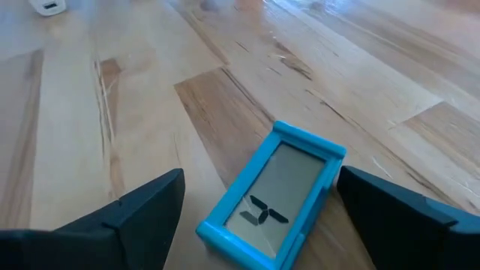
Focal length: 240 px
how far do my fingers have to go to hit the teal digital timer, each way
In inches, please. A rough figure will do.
Left by 0 inches; down by 0 inches; back by 1 inch

